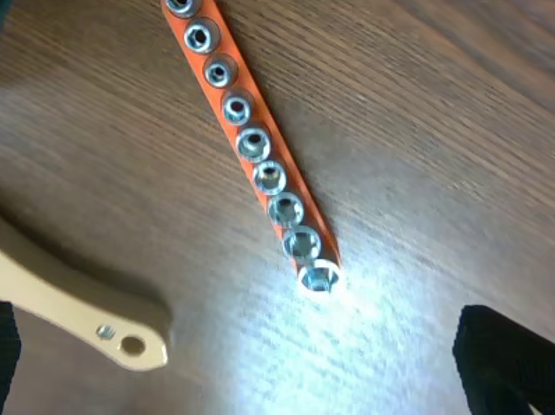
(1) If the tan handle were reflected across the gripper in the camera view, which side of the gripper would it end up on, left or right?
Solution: right
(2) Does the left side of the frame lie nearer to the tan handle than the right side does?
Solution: yes
